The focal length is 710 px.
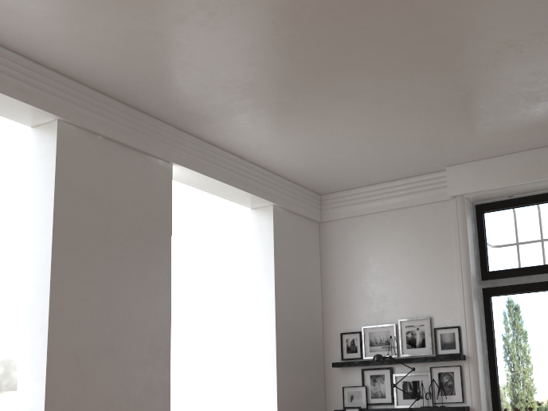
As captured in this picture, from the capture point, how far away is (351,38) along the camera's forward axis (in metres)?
4.99

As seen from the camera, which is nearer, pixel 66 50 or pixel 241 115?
pixel 66 50

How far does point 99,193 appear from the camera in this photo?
222 inches

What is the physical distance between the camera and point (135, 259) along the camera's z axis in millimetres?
5848

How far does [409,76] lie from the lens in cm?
556

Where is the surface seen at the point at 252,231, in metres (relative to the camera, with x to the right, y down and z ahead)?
(-0.24, 0.29, 7.85)

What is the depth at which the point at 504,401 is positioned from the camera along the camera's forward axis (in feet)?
23.5

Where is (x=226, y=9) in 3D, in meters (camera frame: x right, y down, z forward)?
(-0.30, -1.25, 4.63)

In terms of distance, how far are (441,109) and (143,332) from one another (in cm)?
318

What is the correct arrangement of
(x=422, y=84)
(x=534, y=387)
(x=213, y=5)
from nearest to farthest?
(x=213, y=5)
(x=422, y=84)
(x=534, y=387)

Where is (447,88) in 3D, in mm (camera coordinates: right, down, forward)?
(1415, -958, 5772)

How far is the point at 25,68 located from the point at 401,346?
4.70m

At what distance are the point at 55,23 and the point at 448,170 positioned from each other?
4.46 meters

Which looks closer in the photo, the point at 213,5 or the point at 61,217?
the point at 213,5

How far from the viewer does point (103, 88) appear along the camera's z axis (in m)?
5.73

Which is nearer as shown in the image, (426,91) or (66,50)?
(66,50)

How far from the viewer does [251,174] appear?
293 inches

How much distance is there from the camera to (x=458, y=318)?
7358mm

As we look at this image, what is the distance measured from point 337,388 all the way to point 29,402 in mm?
3942

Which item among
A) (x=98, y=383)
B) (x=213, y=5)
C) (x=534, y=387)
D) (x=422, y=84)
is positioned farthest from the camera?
(x=534, y=387)

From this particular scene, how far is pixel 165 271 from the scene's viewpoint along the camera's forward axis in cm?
612

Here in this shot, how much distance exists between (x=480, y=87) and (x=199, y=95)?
90.4 inches

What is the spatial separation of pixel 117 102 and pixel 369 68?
2.07 metres
